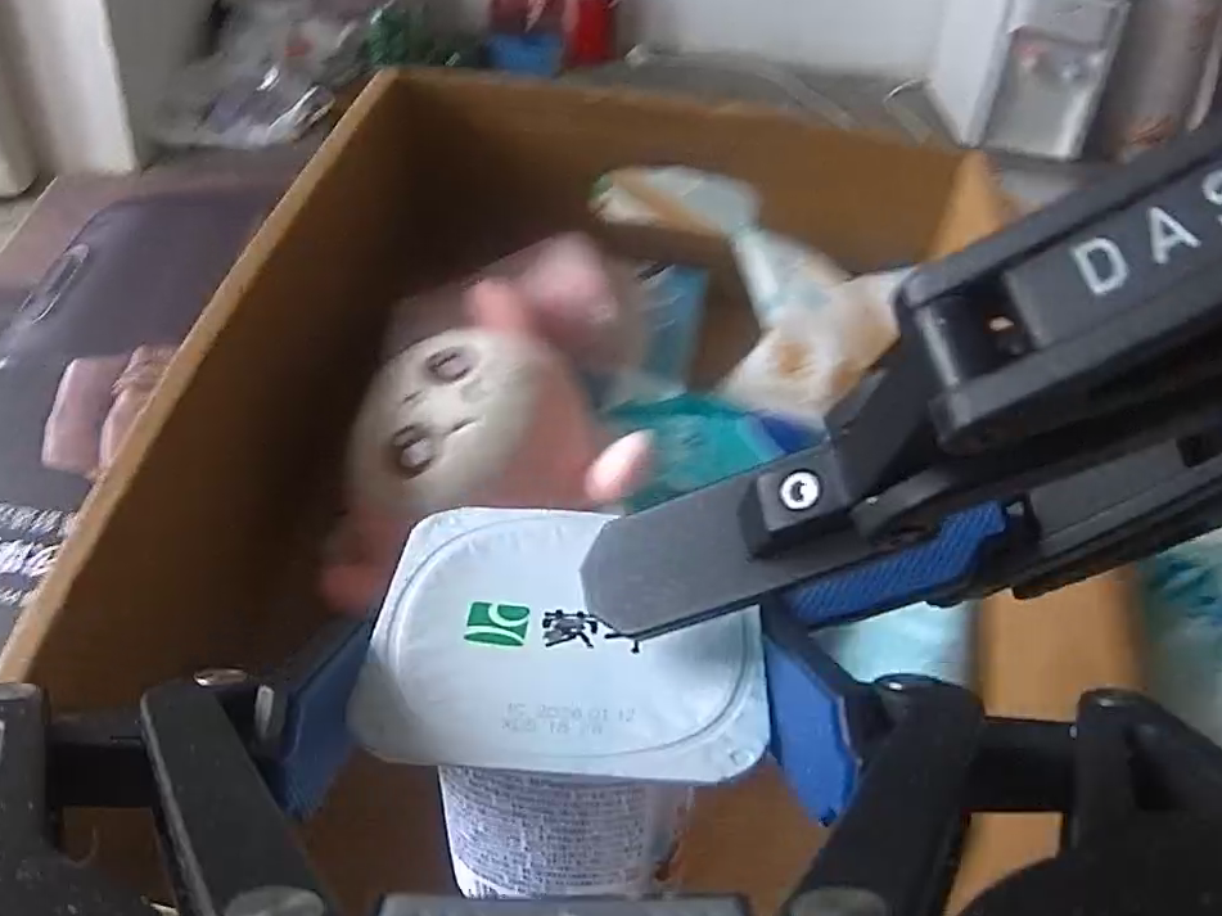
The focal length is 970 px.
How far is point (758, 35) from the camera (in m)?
1.831
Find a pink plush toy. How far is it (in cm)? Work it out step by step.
Pixel: (476, 416)
Edge pixels: (323, 591), (572, 370)
Apparent size = √((572 − 323)² + (591 − 370)²) = 333 px
True size ≈ 11.6 cm
Depth = focal length × true size / apparent size = 970 × 11.6 / 333 = 33.8 cm
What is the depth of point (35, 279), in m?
0.572
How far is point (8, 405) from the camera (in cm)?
49.1
